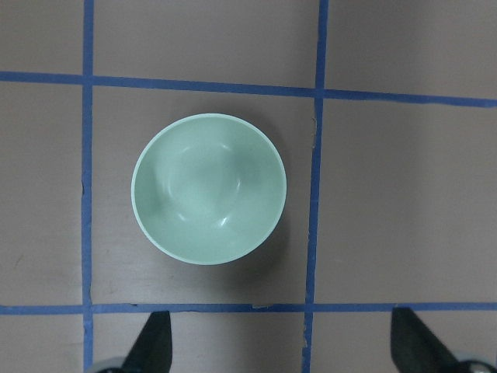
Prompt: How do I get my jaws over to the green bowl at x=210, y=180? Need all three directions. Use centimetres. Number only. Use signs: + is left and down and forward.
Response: [5.7, -4.0, 23.9]

